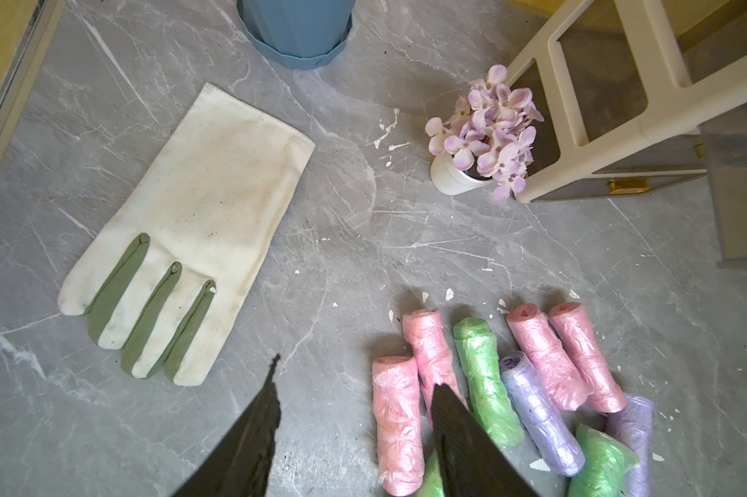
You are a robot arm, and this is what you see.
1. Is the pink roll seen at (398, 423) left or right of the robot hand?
Should be right.
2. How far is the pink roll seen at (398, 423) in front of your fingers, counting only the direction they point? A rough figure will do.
About 9 cm along the axis.
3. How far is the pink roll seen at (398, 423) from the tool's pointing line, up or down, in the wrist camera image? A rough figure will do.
Shift 15 cm down to line up.
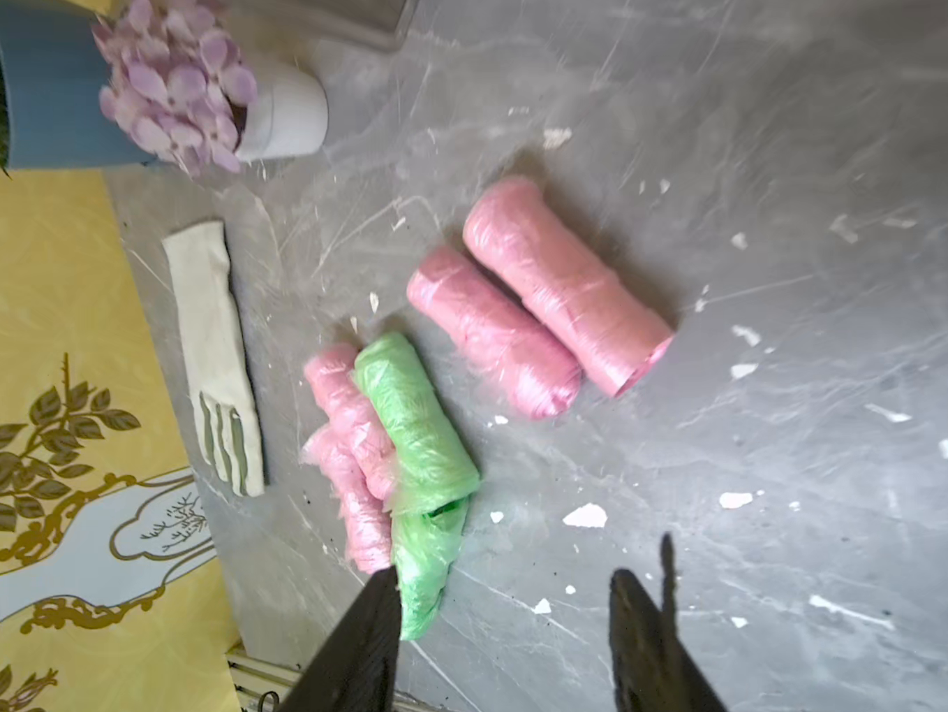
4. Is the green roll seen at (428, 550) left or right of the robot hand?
Should be left.
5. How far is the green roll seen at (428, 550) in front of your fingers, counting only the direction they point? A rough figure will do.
About 13 cm along the axis.
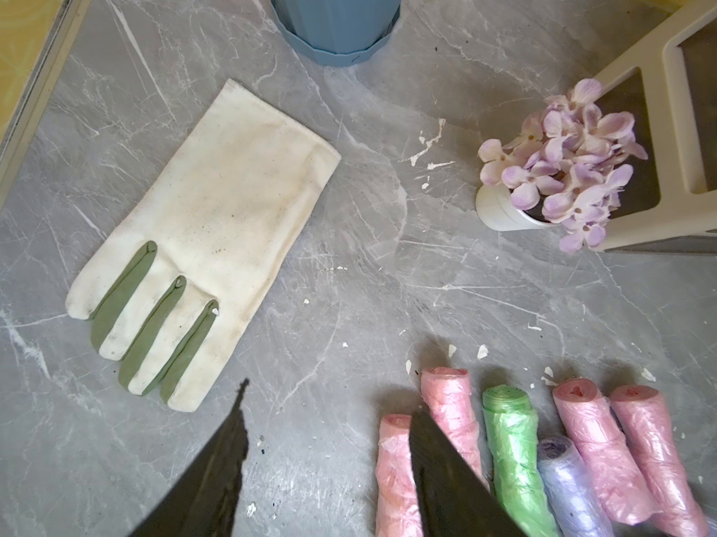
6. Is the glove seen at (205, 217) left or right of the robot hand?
Should be left.
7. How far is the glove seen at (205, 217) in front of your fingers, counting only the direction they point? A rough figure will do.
About 19 cm along the axis.
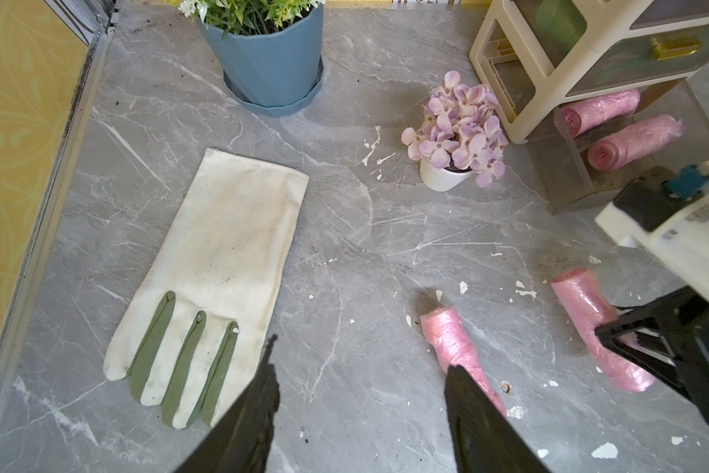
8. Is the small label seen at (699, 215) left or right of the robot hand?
Should be right.
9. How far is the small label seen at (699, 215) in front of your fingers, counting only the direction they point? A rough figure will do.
About 9 cm along the axis.
